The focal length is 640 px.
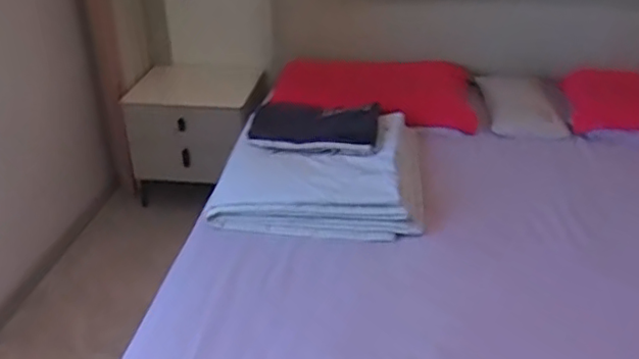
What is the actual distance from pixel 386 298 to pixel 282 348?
1.037 ft

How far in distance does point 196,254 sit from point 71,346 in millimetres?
799

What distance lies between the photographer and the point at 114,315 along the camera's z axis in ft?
7.384

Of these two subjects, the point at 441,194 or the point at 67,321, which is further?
the point at 67,321

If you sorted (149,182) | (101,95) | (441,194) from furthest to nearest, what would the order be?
1. (149,182)
2. (101,95)
3. (441,194)

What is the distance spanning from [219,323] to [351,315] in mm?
296

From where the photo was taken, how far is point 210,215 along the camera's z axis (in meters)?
1.626

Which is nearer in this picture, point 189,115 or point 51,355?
point 51,355

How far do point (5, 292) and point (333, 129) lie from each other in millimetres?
1139

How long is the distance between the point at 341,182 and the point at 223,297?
18.52 inches

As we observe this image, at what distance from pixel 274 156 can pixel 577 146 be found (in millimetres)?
1015

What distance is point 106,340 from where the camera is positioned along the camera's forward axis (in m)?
2.145

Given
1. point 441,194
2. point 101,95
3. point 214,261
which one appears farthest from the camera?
point 101,95

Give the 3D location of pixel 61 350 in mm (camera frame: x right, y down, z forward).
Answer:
(-806, 535, 1989)

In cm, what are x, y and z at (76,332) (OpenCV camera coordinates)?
(-79.3, 50.1, 207.2)

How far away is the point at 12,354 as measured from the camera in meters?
1.883

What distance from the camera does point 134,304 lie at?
235.3 cm

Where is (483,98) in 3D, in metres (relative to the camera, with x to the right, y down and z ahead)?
(0.611, -0.302, 2.369)

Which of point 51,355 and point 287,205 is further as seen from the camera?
point 51,355

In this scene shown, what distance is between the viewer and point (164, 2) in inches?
110.22

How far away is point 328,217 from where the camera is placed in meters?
1.569

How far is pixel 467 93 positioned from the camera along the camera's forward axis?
240.4 centimetres

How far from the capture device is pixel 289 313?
51.33 inches
